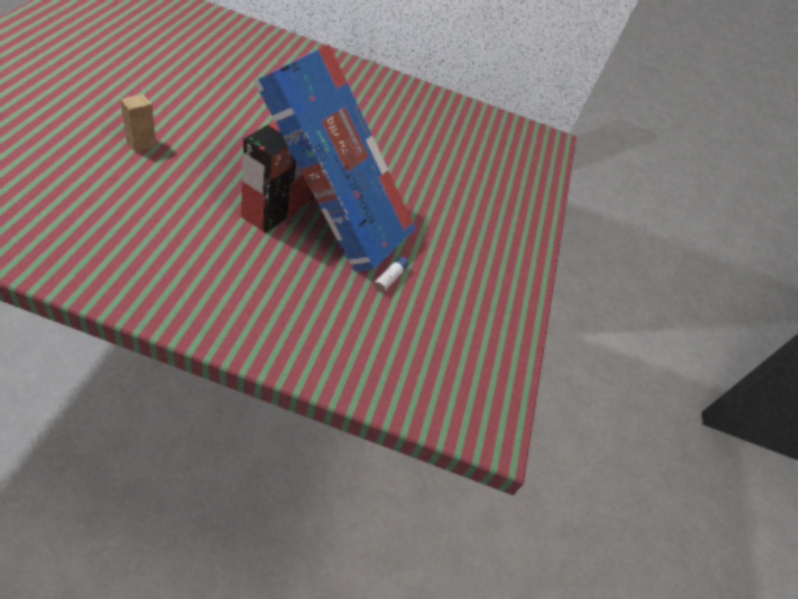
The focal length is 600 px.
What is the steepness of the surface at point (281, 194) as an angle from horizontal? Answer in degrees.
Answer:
Around 90 degrees.
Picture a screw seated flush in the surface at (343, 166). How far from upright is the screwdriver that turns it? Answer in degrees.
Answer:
Around 46 degrees.
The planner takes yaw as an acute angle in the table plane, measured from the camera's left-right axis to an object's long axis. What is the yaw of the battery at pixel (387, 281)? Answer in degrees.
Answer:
Around 58 degrees.
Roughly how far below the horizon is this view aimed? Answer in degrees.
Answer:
Around 48 degrees.
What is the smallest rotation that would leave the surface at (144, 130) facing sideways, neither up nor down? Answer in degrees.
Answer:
Around 0 degrees.
